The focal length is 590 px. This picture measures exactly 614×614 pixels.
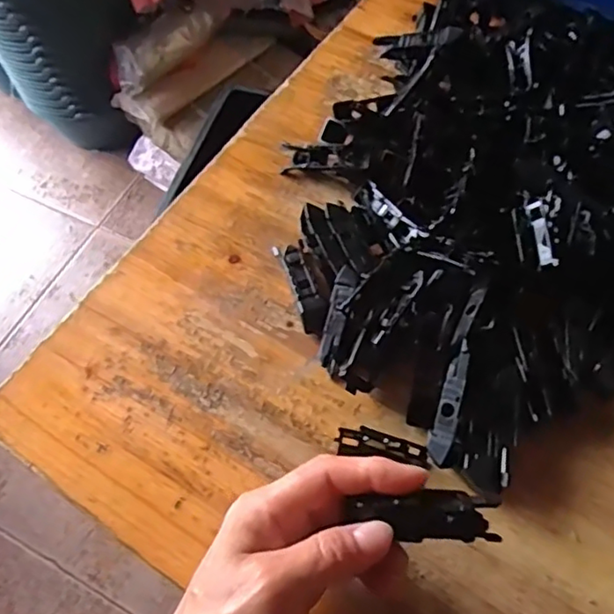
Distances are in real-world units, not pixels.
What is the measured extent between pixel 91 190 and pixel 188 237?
1.134 meters

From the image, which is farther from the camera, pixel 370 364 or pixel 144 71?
pixel 144 71

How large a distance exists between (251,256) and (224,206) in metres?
0.043

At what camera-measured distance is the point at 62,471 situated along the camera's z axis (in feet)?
1.071

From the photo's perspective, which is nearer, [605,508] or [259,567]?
[259,567]

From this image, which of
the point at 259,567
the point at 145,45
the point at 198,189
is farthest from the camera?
the point at 145,45

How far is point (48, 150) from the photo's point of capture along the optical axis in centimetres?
147.9

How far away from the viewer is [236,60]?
54.43 inches

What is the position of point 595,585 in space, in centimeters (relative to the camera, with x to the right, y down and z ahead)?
(14.3, 13.8, 29.5)

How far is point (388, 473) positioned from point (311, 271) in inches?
6.15

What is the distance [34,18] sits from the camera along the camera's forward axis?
116.9cm

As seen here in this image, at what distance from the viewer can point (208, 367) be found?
0.357 meters

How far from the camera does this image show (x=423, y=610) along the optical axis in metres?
0.289

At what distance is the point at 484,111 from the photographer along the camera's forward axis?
408mm

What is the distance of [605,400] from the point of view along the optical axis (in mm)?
332

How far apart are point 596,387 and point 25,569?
3.313ft

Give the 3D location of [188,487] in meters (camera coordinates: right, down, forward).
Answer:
(-0.065, 0.099, 0.323)

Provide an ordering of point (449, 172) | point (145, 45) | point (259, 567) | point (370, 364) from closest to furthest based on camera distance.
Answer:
point (259, 567) < point (370, 364) < point (449, 172) < point (145, 45)

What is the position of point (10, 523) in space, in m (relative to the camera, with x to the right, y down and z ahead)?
(-0.526, 0.384, 1.043)

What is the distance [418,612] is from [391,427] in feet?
0.308

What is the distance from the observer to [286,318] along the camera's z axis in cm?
37.2

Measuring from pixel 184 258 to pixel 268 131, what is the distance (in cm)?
12.2

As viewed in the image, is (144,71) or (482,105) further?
(144,71)
